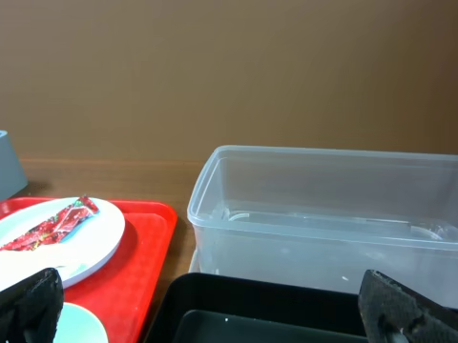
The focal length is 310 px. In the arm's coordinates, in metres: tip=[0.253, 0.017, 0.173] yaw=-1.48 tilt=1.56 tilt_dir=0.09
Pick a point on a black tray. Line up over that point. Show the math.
Black tray: pixel (194, 295)
Spot straight below the gripper: below the picture
Offset right in the picture ~ -0.021 m
Offset up in the picture ~ 0.146 m
Picture right, in the arm's axes = (cos(yaw), sin(yaw)) = (cos(-1.48), sin(-1.48)) = (0.091, -0.996)
Picture up, in the arm's axes = (-sin(yaw), cos(yaw)) = (0.996, 0.091)
Move = offset right * picture right + offset up * picture up = -0.021 * (0.091, -0.996) + 0.146 * (0.996, 0.091) = (0.144, 0.034) m
Target = tip + move = (0.253, 0.017) + (0.144, 0.034) = (0.397, 0.051) m
Distance to move = sqrt(0.144**2 + 0.034**2) = 0.148 m
Lined up before the move (within 0.02 m)? 0.148 >= 0.02, so no
